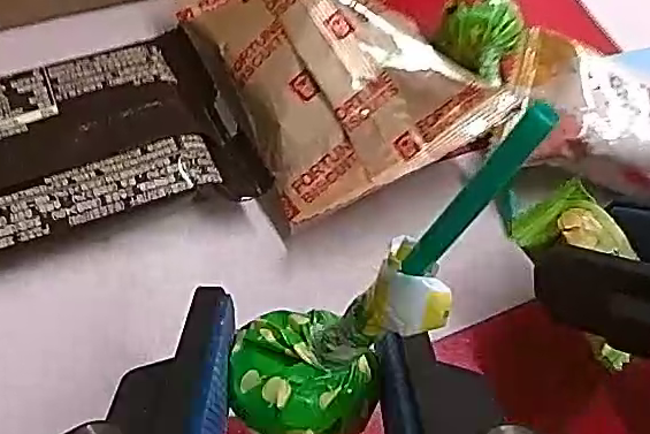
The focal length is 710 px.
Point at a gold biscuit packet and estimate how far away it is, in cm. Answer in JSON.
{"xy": [346, 99], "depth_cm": 16.9}
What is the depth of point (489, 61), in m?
0.201
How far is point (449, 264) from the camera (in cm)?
17.3
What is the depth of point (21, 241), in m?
0.147
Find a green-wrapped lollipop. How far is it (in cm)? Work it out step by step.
Position in the image: (481, 27)
Opposite edges: (444, 7), (515, 49)
Size in pixels = sqrt((515 - 444)^2 + (49 - 7)^2) = 82 px
True size ≈ 2.5 cm
Distance = focal length * true size / size in pixels = 710 * 2.5 / 82 = 21.6 cm
